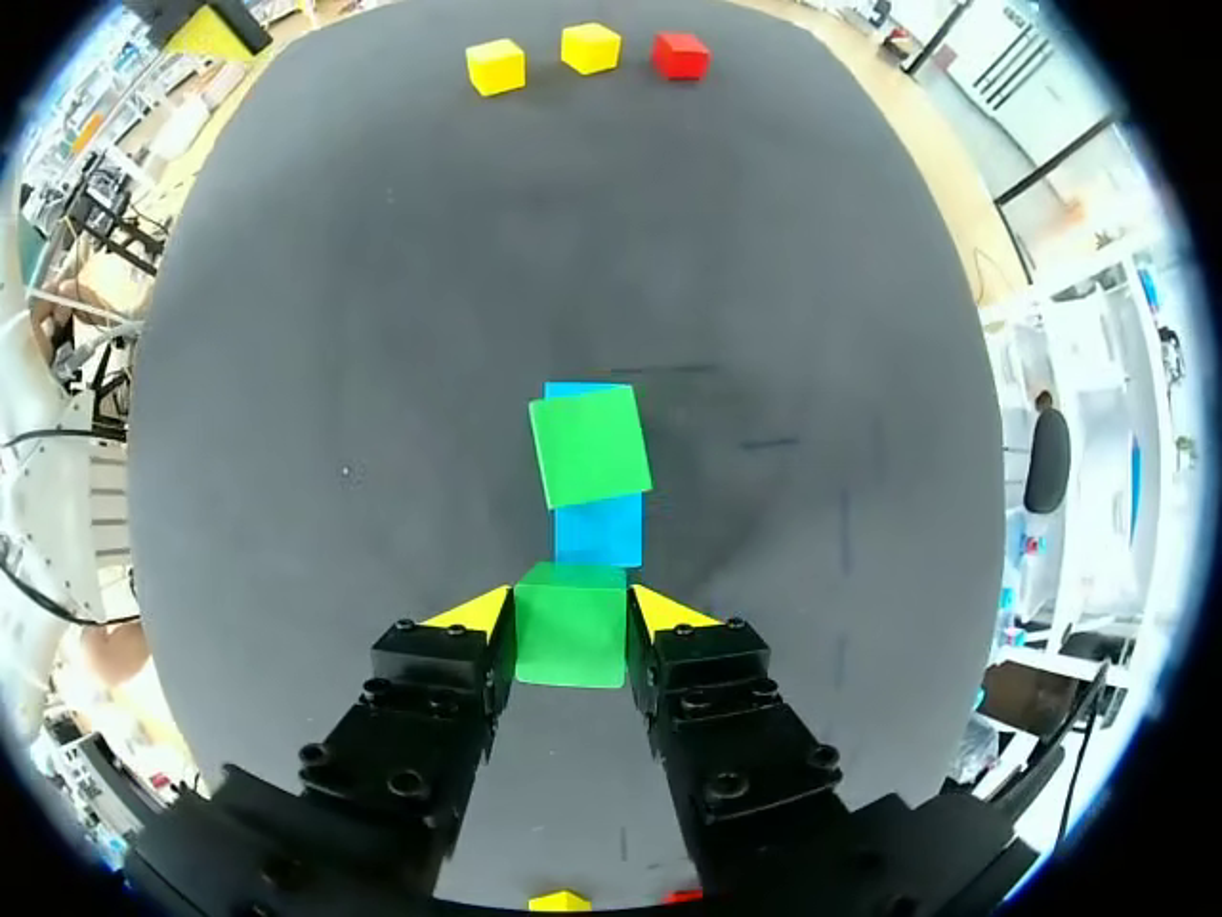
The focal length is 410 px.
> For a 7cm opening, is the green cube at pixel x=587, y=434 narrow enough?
yes
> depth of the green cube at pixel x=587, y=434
Around 0.109m.
